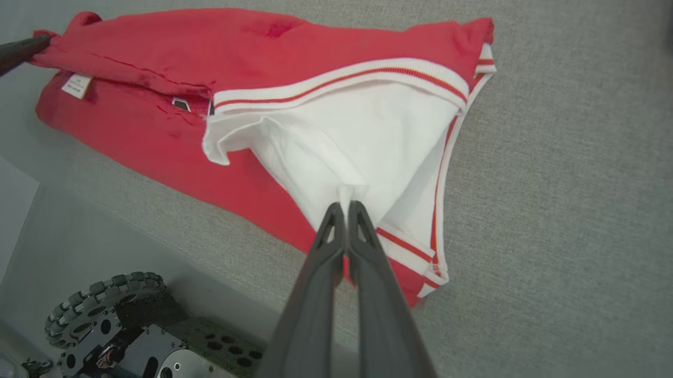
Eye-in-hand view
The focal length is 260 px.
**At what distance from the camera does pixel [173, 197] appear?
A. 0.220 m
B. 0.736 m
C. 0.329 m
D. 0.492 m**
A. 0.220 m

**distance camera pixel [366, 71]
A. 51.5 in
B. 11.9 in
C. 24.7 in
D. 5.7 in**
D. 5.7 in

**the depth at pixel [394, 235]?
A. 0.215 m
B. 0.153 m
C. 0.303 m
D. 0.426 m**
B. 0.153 m

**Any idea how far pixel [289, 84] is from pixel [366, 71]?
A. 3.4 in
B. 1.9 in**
B. 1.9 in

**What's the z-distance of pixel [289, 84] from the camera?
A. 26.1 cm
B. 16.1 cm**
B. 16.1 cm

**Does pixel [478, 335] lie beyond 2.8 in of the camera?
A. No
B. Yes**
B. Yes

